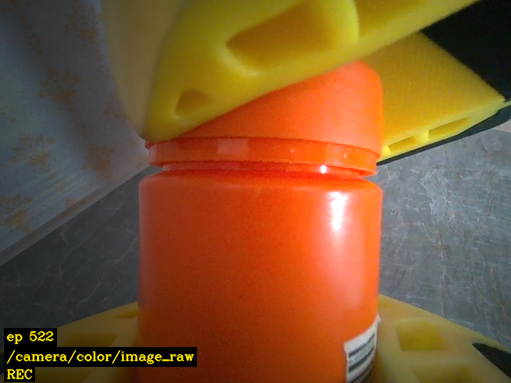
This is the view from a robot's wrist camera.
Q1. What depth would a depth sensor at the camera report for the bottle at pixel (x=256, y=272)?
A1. 5.0 centimetres

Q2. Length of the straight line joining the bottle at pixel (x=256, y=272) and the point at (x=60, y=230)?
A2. 49.1 centimetres

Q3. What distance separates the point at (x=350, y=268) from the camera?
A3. 5.4 centimetres

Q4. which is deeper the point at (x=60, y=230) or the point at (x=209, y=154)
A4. the point at (x=60, y=230)

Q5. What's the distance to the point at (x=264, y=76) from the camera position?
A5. 4.1 centimetres

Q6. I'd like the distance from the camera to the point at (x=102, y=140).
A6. 50.9 centimetres

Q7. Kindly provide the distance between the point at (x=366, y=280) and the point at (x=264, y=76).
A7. 4.1 centimetres

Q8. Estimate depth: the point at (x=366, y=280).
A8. 5.8 centimetres

